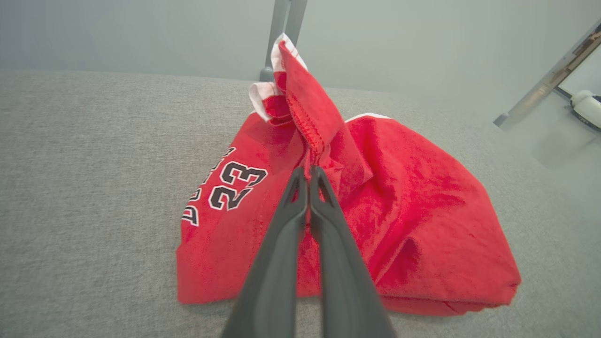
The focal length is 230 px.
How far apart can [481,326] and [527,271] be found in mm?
105

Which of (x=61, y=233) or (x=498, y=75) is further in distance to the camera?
(x=498, y=75)

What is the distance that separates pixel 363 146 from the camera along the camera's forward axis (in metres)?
0.183

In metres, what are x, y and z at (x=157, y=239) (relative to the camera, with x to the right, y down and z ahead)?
(-0.093, 0.050, 0.146)

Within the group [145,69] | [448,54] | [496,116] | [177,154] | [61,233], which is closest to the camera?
[61,233]

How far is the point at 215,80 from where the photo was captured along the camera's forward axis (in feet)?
1.029

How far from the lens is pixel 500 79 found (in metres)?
0.855

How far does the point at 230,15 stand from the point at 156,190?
49.3 cm

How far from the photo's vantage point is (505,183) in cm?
31.2

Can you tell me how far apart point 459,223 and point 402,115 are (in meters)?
0.264

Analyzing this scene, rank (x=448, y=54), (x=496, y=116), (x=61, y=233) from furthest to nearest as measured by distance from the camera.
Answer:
(x=496, y=116) → (x=448, y=54) → (x=61, y=233)

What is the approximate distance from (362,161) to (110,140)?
8.07 inches

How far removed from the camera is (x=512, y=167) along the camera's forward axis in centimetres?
35.5

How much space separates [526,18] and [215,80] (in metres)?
0.993

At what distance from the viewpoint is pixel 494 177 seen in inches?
12.37

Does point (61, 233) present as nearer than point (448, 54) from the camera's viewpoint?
Yes

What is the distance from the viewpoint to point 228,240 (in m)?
0.129

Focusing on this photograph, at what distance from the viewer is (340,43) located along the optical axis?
64.4 cm

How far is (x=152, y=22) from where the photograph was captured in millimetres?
471

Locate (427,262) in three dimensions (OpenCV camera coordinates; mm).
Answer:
(72, 57, 128)

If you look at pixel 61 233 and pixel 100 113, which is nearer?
pixel 61 233

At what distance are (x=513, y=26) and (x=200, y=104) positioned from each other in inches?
39.49

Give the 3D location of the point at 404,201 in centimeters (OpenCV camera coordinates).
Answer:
(7.1, 2.7, 15.4)
